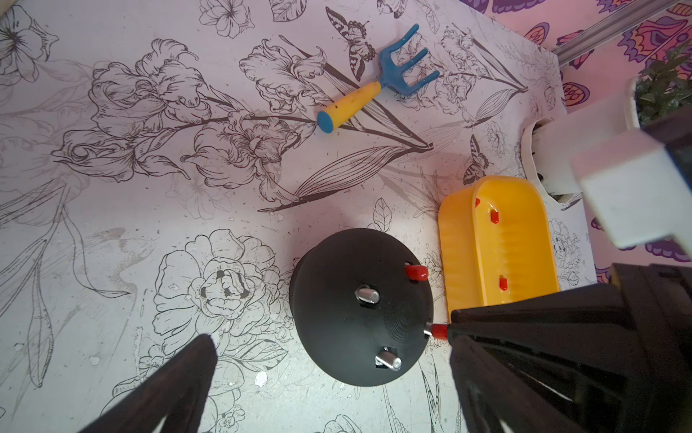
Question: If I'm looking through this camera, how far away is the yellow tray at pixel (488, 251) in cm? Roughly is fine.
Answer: 39

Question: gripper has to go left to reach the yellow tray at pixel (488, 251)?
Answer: no

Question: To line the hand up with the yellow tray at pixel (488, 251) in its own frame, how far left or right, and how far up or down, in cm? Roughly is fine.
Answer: 25 right; 14 down

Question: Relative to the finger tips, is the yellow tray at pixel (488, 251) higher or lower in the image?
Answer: higher

